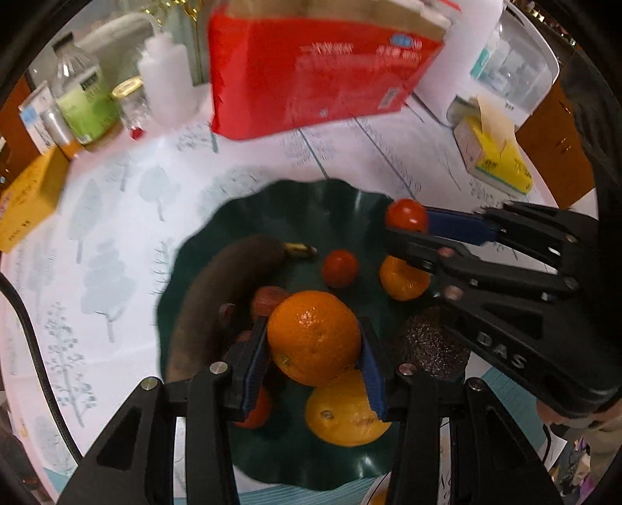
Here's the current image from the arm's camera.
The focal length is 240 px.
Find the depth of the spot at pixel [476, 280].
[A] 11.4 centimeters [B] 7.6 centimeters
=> B
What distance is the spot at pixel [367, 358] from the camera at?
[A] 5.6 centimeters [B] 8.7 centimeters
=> B
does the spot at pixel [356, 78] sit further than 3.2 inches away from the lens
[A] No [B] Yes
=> B
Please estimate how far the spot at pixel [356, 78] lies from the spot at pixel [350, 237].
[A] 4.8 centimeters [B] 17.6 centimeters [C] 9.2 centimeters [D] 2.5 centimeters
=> B
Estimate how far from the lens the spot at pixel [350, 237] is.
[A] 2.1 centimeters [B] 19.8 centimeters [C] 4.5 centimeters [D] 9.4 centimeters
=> B
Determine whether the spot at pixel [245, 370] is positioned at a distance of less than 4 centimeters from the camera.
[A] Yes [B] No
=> B
